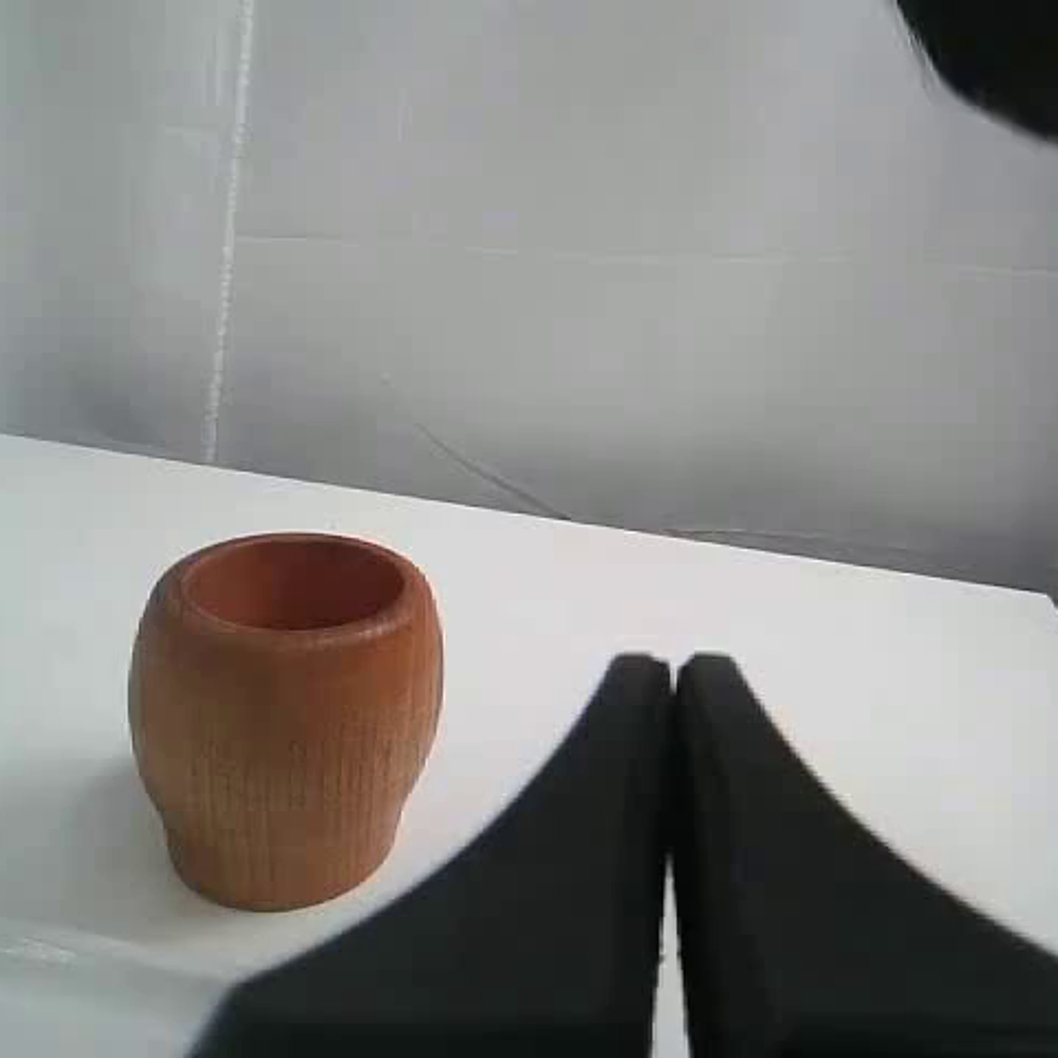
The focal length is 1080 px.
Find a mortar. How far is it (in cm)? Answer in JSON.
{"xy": [287, 715], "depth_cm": 35.1}
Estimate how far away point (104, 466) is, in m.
0.722
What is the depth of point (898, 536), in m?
0.818
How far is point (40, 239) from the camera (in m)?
0.773
